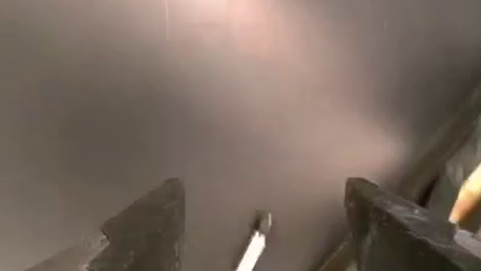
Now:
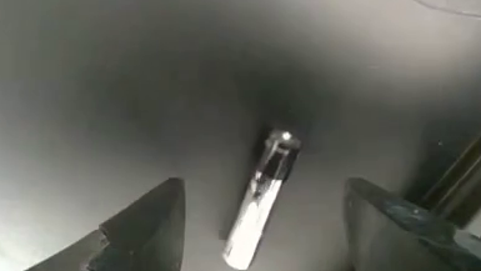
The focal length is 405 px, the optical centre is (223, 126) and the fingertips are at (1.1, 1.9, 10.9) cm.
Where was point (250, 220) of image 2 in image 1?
[250, 254]
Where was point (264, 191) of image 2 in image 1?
[259, 240]
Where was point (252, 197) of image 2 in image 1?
[253, 242]
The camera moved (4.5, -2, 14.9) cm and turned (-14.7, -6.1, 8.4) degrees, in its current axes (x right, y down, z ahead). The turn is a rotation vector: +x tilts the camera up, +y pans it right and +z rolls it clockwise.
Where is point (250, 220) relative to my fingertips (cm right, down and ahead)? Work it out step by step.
Match in image 1: (250, 254)
Lens distortion: small
Without the rotation = (250, 254) rotated by (14.7, 6.1, -8.4) degrees = (302, 139)
Parallax in y = 139 - 220 = -81 px
Pixels from centre = 139 - 126 = 13 px
Depth = (focal length · move down - pixels from centre · move ahead) / parallax = (405 · (-2) - 13 · 14.9) / (-81) = (-810 - 193.7) / (-81) = -1003.7 / (-81) = 12.4 cm
Right of the camera = (x - centre x) · depth / focal length = (250 - 223) · 12.4 / 405 = 0.8 cm
Down from the camera = (y - centre y) · depth / focal length = (220 - 126) · 12.4 / 405 = 2.9 cm
Offset = (right, down, depth) - fingertips = (0.8, 2.9, 12.4) - (1.1, 1.9, 10.9) = (-0.3, 1.0, 1.5) cm
Would the fingertips close on that exact spot? maybe
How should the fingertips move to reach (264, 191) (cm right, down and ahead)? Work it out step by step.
Match in image 1: (259, 240)
Lens distortion: small
Without the rotation = (259, 240) rotated by (14.7, 6.1, -8.4) degrees = (310, 125)
Parallax in y = 125 - 191 = -66 px
Pixels from centre = 125 - 126 = -1 px
Depth = (focal length · move down - pixels from centre · move ahead) / parallax = (405 · (-2) - (-1) · 14.9) / (-66) = (-810 - (-14.9)) / (-66) = -795.1 / (-66) = 12.0 cm
Right of the camera = (x - centre x) · depth / focal length = (264 - 223) · 12.0 / 405 = 1.2 cm
Down from the camera = (y - centre y) · depth / focal length = (191 - 126) · 12.0 / 405 = 1.9 cm
Offset = (right, down, depth) - fingertips = (1.2, 1.9, 12.0) - (1.1, 1.9, 10.9) = (0.1, 0.0, 1.1) cm
Would the fingertips close on that exact spot? maybe
